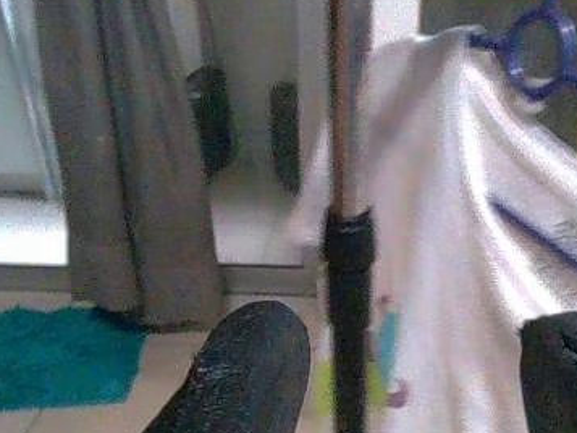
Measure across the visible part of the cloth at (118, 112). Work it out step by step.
True span ≈ 22.0 cm
Endpoints: (53, 121), (187, 103)
Apparent span = √((187 - 53)² + (121 - 103)²) = 135 px
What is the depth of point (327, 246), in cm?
35.6
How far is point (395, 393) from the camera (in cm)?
47.4
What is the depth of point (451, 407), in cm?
42.8
